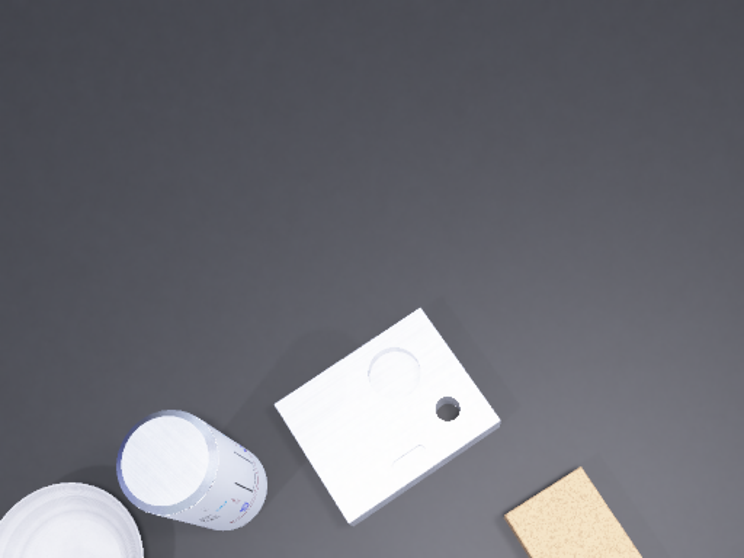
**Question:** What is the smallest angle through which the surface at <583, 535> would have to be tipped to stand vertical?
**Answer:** ~90 deg

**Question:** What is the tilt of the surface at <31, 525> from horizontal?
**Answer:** ~40 deg

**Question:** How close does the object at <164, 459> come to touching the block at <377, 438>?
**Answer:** ~2.8 cm

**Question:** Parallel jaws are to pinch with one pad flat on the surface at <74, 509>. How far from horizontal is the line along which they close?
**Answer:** ~52 deg

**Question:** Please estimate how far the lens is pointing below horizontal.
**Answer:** ~71 deg

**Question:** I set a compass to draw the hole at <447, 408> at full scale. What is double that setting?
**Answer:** ~1.6 cm

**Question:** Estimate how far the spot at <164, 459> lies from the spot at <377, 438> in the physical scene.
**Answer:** ~14.9 cm

